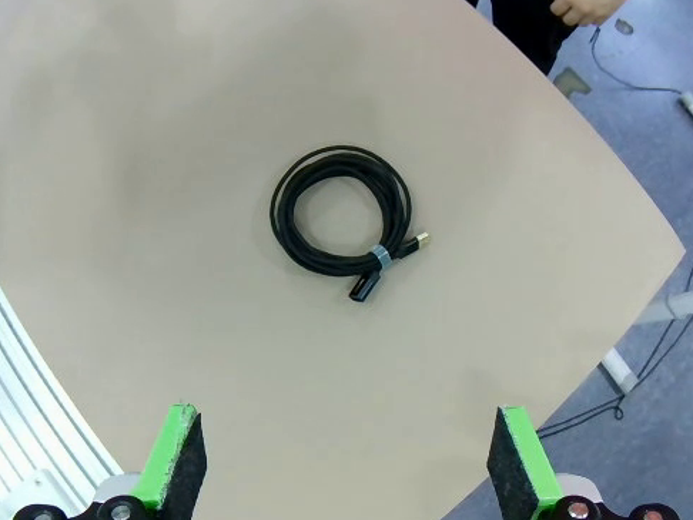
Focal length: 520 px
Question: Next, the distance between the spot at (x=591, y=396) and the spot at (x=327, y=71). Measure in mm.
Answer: Around 1261 millimeters.

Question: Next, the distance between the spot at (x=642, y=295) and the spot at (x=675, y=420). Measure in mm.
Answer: Around 1216 millimeters.

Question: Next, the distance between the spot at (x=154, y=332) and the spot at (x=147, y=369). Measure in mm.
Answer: Around 35 millimeters.

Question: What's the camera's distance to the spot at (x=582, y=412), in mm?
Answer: 1348 millimeters, roughly.

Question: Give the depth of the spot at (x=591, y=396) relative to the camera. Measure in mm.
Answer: 1359 millimeters.

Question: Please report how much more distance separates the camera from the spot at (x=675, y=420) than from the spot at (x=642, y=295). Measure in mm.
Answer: Looks like 859 millimeters.

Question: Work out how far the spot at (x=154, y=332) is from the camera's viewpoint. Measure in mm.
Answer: Somewhere near 450 millimeters.

